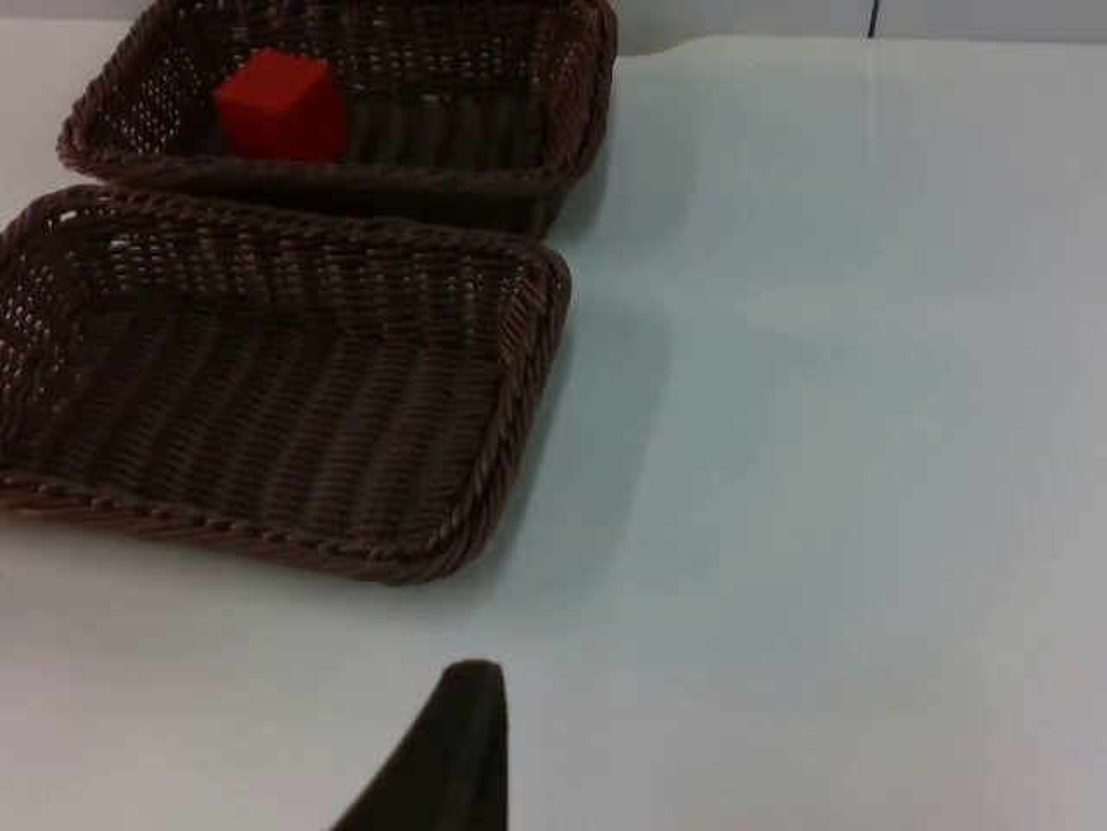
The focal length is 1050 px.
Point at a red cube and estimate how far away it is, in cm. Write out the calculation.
Location: (282, 111)
Endpoints: (214, 101), (344, 108)
Apparent size = √((344 - 214)² + (108 - 101)²) = 130 px
Actual size ≈ 7.2 cm
Distance = focal length · actual size / apparent size = 1050 · 7.2 / 130 = 58.2 cm
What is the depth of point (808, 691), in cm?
41.3
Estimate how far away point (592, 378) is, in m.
0.529
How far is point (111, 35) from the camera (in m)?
0.779
